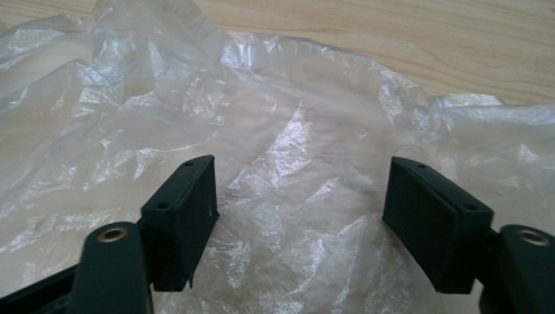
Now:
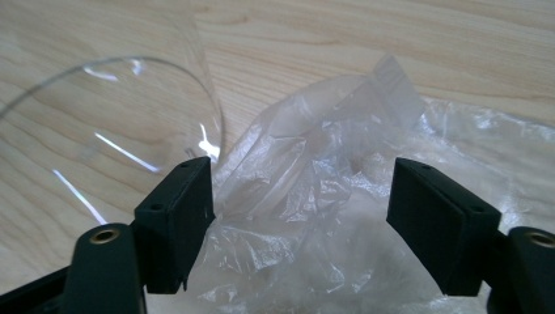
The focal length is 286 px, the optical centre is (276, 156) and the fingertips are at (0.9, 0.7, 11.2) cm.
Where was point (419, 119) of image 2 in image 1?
[222, 52]
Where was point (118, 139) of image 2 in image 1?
out of view
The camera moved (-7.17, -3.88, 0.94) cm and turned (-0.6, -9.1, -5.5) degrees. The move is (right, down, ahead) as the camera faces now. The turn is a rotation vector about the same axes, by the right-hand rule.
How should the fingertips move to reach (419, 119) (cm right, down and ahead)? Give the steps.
Match in image 1: (222, 52)
Lens distortion: small
Without the rotation = (222, 52) rotated by (0.6, 9.1, 5.5) degrees = (278, 48)
Disparity in x = 278 - 419 = -141 px
Pixels from centre = 278 - 276 = 2 px
Depth = (focal length · move right - pixels from centre · move ahead) / disparity = (286 · (-7.17) - 2 · 0.94) / (-141) = (-2050.62 - 1.88) / (-141) = -2052.5 / (-141) = 14.6 cm
Right of the camera = (x - centre x) · depth / focal length = (419 - 276) · 14.6 / 286 = 7.3 cm
Down from the camera = (y - centre y) · depth / focal length = (119 - 156) · 14.6 / 286 = -1.9 cm
Offset = (right, down, depth) - fingertips = (7.3, -1.9, 14.6) - (0.9, 0.7, 11.2) = (6.4, -2.6, 3.4) cm
Between the fingers? no
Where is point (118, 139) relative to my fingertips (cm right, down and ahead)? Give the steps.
Match in image 1: out of view, so can't triangulate
Depth by eye ≈ 15.1 cm
Right of the camera ≈ -8.5 cm
Down from the camera ≈ -0.9 cm
Offset = (right, down, depth) - fingertips = (-8.5, -0.9, 15.1) - (0.9, 0.7, 11.2) = (-9.4, -1.6, 3.9) cm
Between the fingers? no
